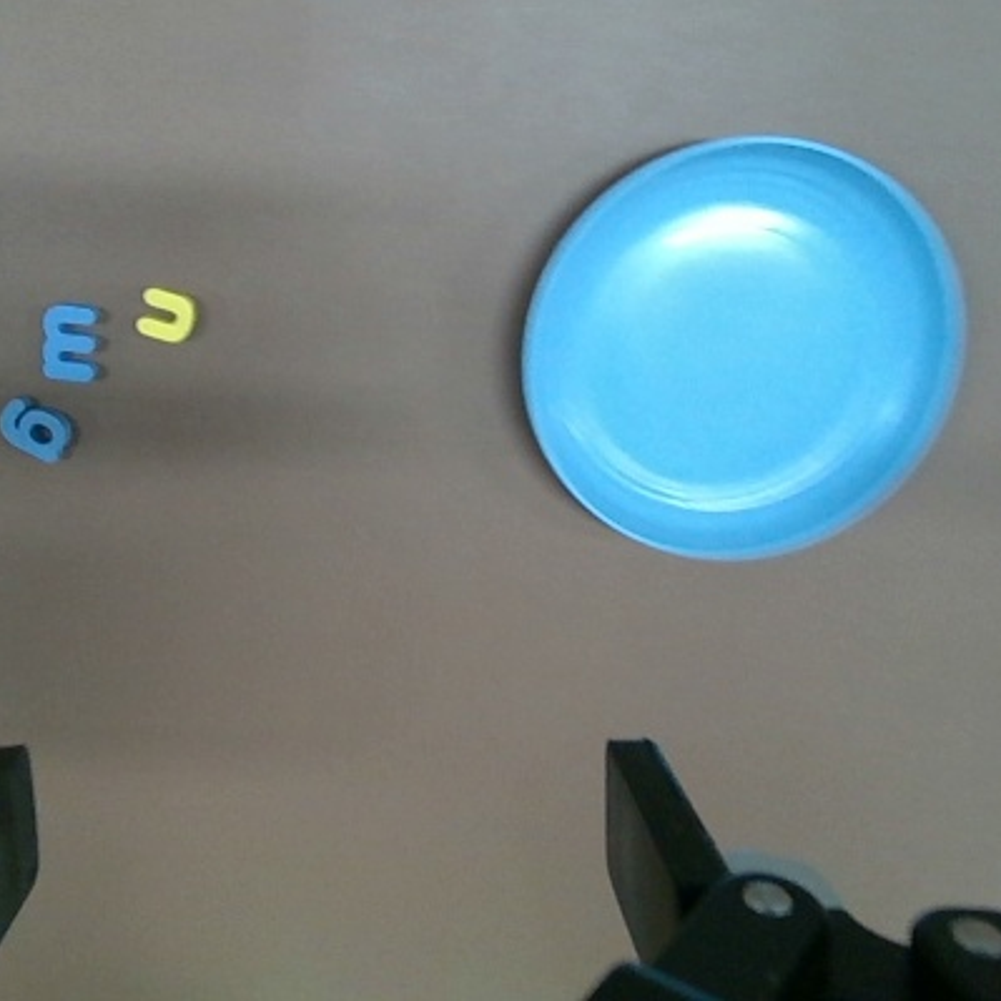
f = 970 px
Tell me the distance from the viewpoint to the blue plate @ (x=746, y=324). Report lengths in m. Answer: Somewhere near 0.455 m.
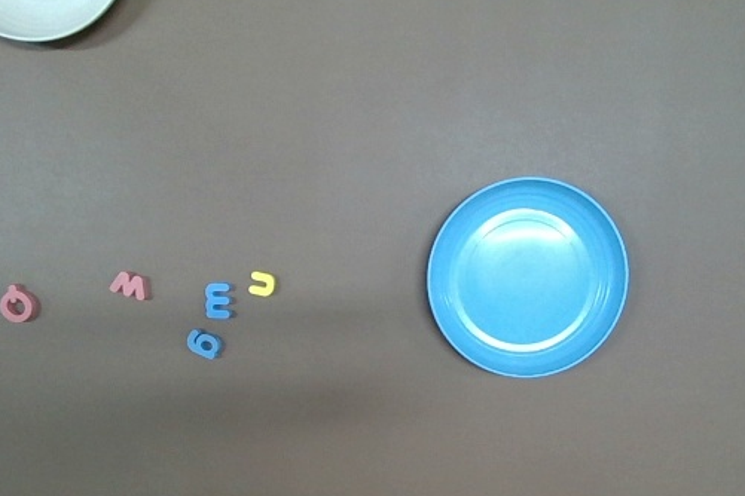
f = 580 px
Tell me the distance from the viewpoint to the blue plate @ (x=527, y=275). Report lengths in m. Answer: Somewhere near 0.579 m.
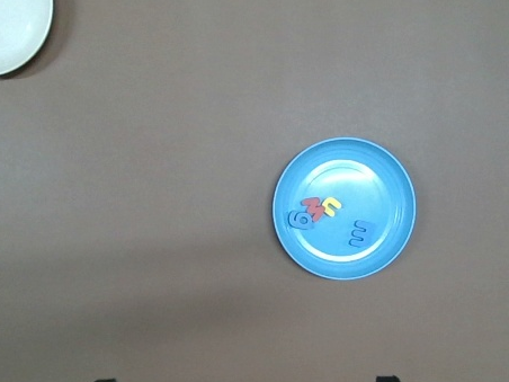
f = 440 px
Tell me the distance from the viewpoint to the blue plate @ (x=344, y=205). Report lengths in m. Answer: Somewhere near 0.617 m.
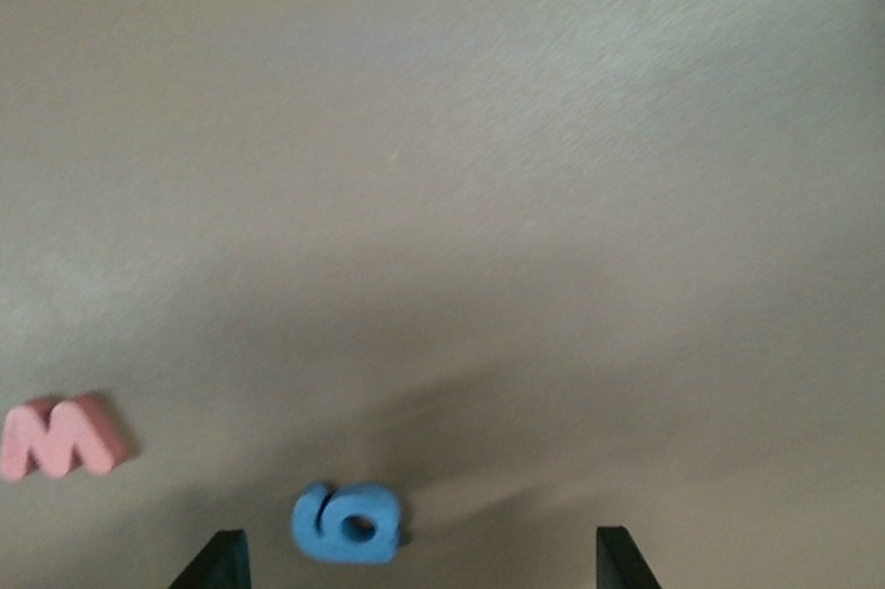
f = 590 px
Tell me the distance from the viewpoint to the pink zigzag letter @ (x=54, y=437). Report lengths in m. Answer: Somewhere near 0.180 m.
